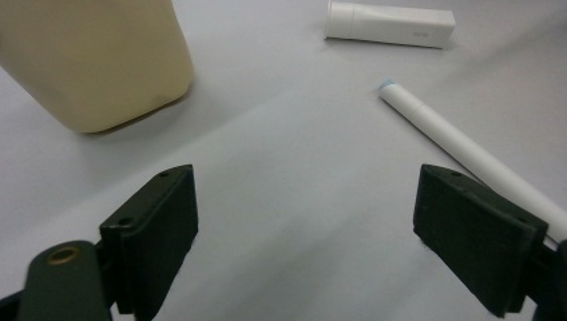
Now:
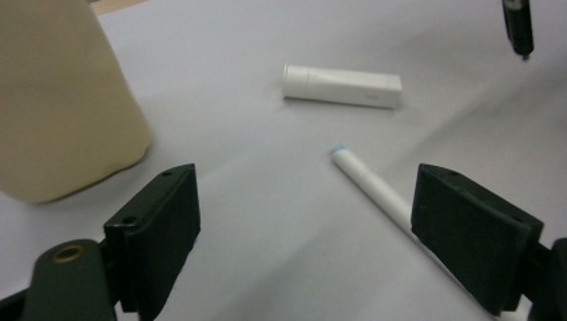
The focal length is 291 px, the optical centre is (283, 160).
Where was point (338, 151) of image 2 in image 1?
[387, 86]
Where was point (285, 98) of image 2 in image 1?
[327, 39]
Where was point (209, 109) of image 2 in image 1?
[248, 50]
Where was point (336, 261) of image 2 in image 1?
[387, 190]
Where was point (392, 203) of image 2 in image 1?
[447, 135]
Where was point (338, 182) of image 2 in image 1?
[387, 118]
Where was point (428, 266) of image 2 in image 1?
hidden
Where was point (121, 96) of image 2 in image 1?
[168, 21]
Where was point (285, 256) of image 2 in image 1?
[334, 185]
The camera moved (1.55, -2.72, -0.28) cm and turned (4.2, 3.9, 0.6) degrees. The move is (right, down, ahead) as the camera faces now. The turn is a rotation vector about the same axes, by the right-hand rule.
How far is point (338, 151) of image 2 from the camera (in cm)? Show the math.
In image 1: (387, 86)
Lens distortion: small
With the camera's turn undone = (387, 86) rotated by (-4.2, -3.9, -0.6) degrees = (363, 109)
Parallax in y = 109 − 151 = -42 px
Pixels from centre = 109 − 160 = -51 px
Depth = (focal length × move down − pixels from centre × move ahead) / parallax = (291 × (-2.72) − (-51) × (-0.28)) / (-42) = (-791.52 − 14.28) / (-42) = -805.8 / (-42) = 19.2 cm
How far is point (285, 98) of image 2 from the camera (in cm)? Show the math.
In image 1: (327, 39)
Lens distortion: small
With the camera's turn undone = (327, 39) rotated by (-4.2, -3.9, -0.6) degrees = (305, 64)
Parallax in y = 64 − 98 = -34 px
Pixels from centre = 64 − 160 = -96 px
Depth = (focal length × move down − pixels from centre × move ahead) / parallax = (291 × (-2.72) − (-96) × (-0.28)) / (-34) = (-791.52 − 26.88) / (-34) = -818.4 / (-34) = 24.1 cm
